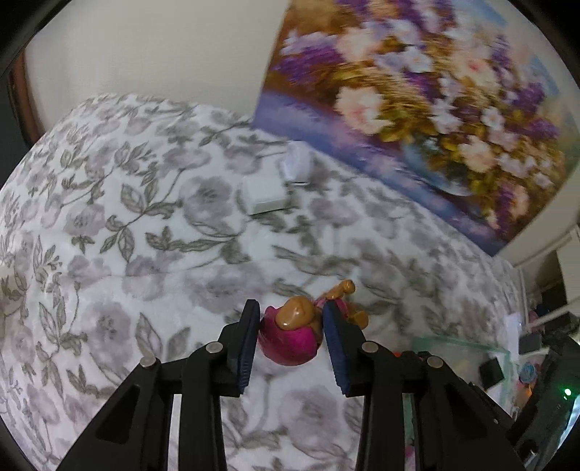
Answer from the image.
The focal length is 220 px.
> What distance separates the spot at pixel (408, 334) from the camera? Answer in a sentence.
The spot at pixel (408, 334) appears at a camera distance of 23.0 cm.
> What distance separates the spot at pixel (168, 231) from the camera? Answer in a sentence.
The spot at pixel (168, 231) appears at a camera distance of 21.3 cm.
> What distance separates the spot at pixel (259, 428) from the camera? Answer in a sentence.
The spot at pixel (259, 428) appears at a camera distance of 15.3 cm.
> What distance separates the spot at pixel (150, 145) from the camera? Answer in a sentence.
The spot at pixel (150, 145) appears at a camera distance of 25.6 cm.
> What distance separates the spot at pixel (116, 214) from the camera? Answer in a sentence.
The spot at pixel (116, 214) appears at a camera distance of 20.3 cm.
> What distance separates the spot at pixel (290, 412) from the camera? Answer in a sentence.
The spot at pixel (290, 412) appears at a camera distance of 16.6 cm.
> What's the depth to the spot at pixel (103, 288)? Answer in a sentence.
The picture puts the spot at pixel (103, 288) at a depth of 16.3 cm.
